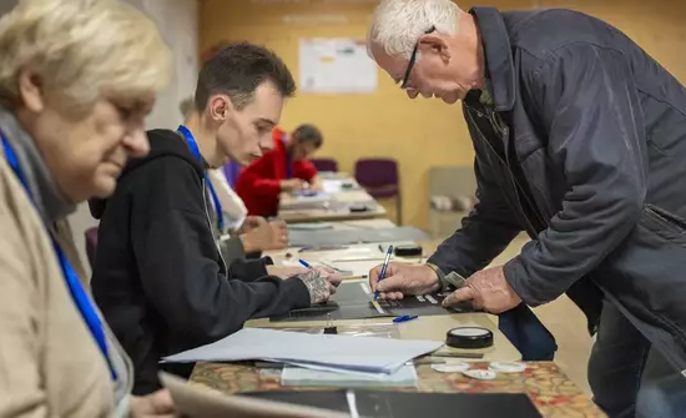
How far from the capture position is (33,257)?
949mm

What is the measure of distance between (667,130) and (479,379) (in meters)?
0.71

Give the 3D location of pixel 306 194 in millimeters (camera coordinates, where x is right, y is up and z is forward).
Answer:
(-228, 92, 5354)

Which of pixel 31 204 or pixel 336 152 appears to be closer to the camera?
pixel 31 204

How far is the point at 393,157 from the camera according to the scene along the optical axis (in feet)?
28.5

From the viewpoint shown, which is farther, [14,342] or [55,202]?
[55,202]

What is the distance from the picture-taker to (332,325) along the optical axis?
5.74 ft

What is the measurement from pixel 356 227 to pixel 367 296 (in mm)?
1683

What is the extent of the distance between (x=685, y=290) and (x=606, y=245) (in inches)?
7.0

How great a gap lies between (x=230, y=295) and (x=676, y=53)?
791cm

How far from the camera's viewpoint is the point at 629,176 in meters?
1.59

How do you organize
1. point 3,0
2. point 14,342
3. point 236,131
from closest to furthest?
point 14,342, point 236,131, point 3,0

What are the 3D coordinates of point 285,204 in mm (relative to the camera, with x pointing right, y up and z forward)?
(-320, 27, 4780)

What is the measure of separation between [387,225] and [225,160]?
1.80 meters

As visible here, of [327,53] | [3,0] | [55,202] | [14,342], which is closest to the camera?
[14,342]

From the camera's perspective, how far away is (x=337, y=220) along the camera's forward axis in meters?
4.14

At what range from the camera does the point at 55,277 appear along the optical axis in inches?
38.5

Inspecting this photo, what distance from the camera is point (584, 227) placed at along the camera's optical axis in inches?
63.7

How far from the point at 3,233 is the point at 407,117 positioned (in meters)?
7.85

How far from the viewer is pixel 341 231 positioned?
11.7 ft

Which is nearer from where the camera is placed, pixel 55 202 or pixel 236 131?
pixel 55 202

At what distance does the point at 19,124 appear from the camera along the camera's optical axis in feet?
3.34

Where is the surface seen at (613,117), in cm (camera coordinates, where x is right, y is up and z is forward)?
(50, 17, 161)
